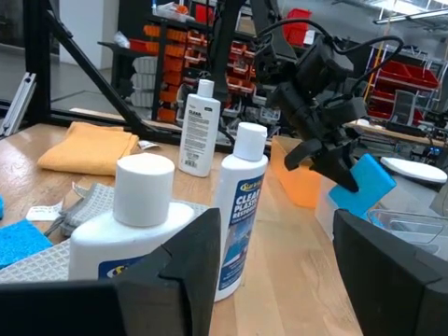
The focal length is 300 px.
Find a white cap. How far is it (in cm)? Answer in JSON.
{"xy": [251, 136], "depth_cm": 25.6}
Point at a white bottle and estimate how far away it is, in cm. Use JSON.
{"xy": [120, 236], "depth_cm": 13.6}
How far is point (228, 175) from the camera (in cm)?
25.5
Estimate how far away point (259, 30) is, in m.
0.53
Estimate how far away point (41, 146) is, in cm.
56.3
